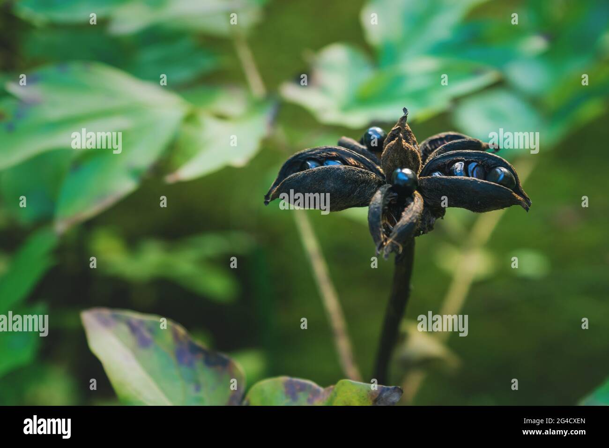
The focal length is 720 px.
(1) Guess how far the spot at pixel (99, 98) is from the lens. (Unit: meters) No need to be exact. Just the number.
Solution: 0.32
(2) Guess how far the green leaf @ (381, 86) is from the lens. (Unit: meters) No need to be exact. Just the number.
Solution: 0.32
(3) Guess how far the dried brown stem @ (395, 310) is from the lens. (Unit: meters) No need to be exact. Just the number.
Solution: 0.24
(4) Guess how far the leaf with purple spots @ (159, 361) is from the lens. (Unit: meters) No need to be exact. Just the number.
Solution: 0.26
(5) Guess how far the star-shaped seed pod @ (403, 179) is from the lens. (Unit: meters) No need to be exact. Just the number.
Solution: 0.21
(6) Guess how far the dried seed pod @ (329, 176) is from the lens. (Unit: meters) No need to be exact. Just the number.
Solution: 0.21
